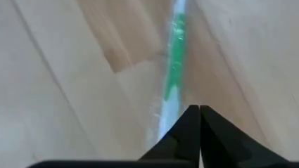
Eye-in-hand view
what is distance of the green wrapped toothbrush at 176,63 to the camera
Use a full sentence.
The estimated depth of the green wrapped toothbrush at 176,63 from the camera is 16.2 cm.
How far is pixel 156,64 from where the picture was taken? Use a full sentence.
The estimated depth of pixel 156,64 from the camera is 16.7 cm.
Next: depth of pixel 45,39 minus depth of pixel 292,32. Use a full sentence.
The difference in camera distance, pixel 45,39 minus pixel 292,32, is 4.0 cm.
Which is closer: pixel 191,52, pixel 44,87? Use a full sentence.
The nearer to the camera, of pixel 191,52 and pixel 44,87, is pixel 191,52.
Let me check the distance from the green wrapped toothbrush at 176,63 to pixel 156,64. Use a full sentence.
The actual distance between the green wrapped toothbrush at 176,63 and pixel 156,64 is close to 1.5 cm.
